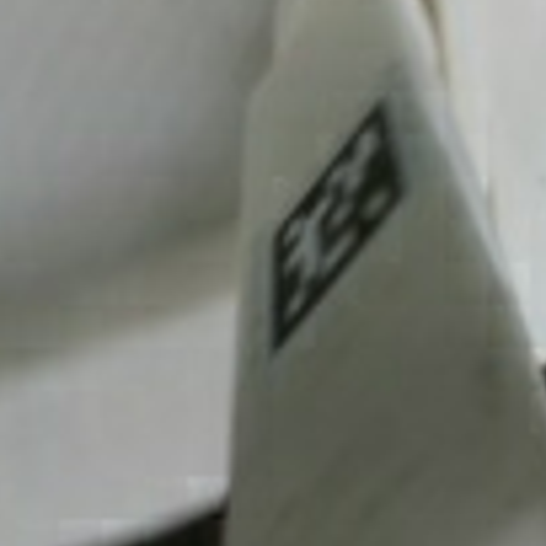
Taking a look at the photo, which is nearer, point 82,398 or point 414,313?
point 414,313

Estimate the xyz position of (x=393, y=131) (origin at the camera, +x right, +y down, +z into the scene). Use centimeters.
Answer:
(1.5, -1.0, 10.8)

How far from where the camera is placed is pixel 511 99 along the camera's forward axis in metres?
0.171

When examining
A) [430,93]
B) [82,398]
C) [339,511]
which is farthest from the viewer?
[82,398]

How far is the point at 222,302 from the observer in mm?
180

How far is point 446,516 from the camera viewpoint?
0.065m

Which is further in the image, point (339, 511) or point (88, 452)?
point (88, 452)

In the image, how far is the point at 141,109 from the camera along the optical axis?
0.647 feet

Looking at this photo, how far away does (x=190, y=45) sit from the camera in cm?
19.4

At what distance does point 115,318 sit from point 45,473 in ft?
0.073

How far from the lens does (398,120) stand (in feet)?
0.357

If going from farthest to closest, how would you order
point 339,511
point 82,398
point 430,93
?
point 82,398
point 430,93
point 339,511

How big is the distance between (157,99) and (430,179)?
0.112 metres

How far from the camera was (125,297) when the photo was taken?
0.644 ft

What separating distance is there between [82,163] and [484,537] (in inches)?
5.99

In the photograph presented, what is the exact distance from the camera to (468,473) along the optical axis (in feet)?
0.217

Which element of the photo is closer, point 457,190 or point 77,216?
point 457,190

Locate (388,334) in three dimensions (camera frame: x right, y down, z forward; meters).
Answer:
(0.011, 0.004, 0.084)

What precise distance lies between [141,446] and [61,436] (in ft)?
0.052

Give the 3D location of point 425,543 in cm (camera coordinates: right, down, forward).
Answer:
(1.2, 1.2, 6.6)

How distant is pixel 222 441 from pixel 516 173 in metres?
0.071

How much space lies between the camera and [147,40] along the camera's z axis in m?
0.194
